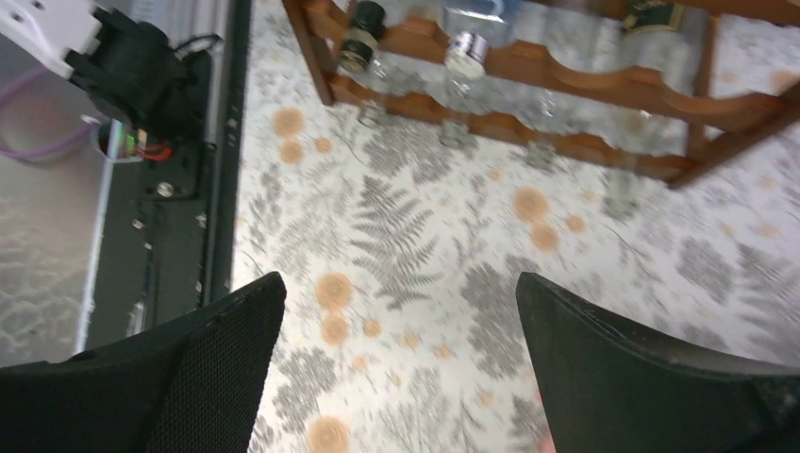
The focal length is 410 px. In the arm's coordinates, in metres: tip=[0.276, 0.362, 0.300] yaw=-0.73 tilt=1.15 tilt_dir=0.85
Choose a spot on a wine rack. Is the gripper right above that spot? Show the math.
Wine rack: at (751, 115)
Going straight down, the gripper lands at: (409, 324)
Gap right in the picture ~ 0.284 m
Gap up in the picture ~ 0.159 m
Picture right, in the arm's axes = (cos(yaw), sin(yaw)) = (cos(-0.73), sin(-0.73)) = (0.745, -0.667)
Picture up, in the arm's axes = (-sin(yaw), cos(yaw)) = (0.667, 0.745)
Move = gap right * picture right + gap up * picture up = 0.284 * (0.745, -0.667) + 0.159 * (0.667, 0.745) = (0.318, -0.071) m
Goal = tip + move = (0.276, 0.362) + (0.318, -0.071) = (0.594, 0.291) m
Length of the move = sqrt(0.318**2 + (-0.071)**2) = 0.326 m
Lined up (within 0.02 m)? 0.326 >= 0.02, so no
